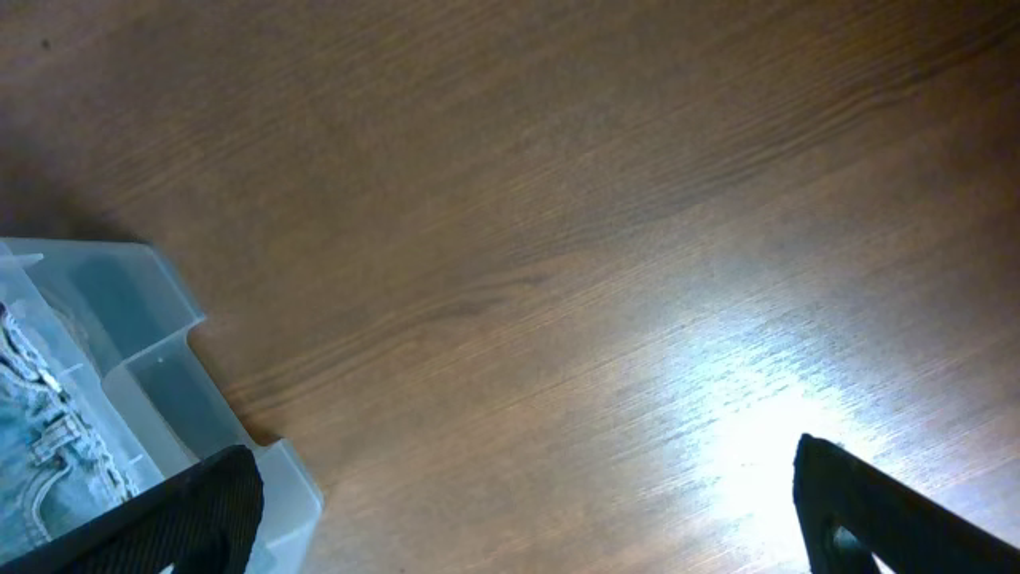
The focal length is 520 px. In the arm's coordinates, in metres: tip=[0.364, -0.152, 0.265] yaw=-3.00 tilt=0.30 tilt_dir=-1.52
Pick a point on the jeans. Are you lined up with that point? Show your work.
Jeans: at (66, 485)
Going straight down, the gripper lands at: (496, 283)
Gap right in the picture: about -0.236 m
Gap up in the picture: about -0.100 m
Picture right, in the arm's axes = (cos(yaw), sin(yaw)) = (cos(-3.00), sin(-3.00)) = (-0.990, -0.141)
Picture up, in the arm's axes = (-sin(yaw), cos(yaw)) = (0.141, -0.990)
Move = gap right * picture right + gap up * picture up = -0.236 * (-0.990, -0.141) + (-0.100) * (0.141, -0.990) = (0.220, 0.132) m
Goal = tip + move = (0.364, -0.152) + (0.220, 0.132) = (0.584, -0.020) m
Distance to move = sqrt(0.220^2 + 0.132^2) = 0.257 m
Lined up (within 0.02 m)? 0.257 >= 0.02, so no
